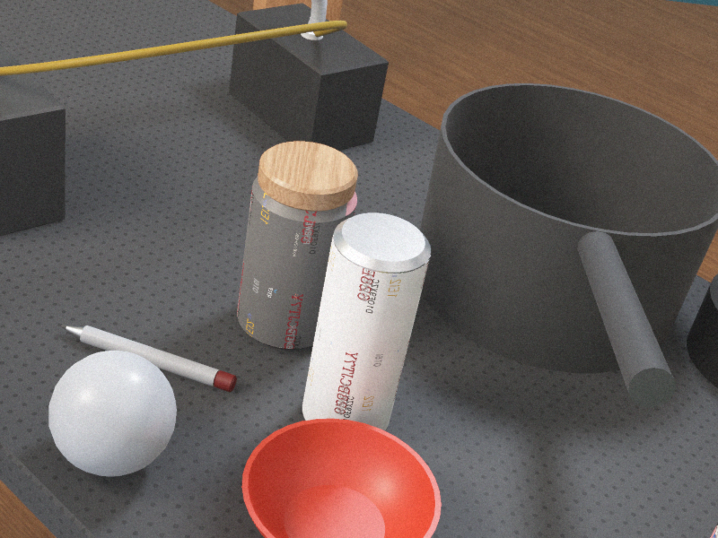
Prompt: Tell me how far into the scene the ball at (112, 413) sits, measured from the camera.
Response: 54.3 centimeters

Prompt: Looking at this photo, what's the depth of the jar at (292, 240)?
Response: 63.6 centimeters

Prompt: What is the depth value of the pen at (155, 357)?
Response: 65.3 centimeters

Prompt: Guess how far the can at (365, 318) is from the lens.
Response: 57.2 centimeters

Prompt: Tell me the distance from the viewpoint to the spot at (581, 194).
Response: 85.4 centimeters

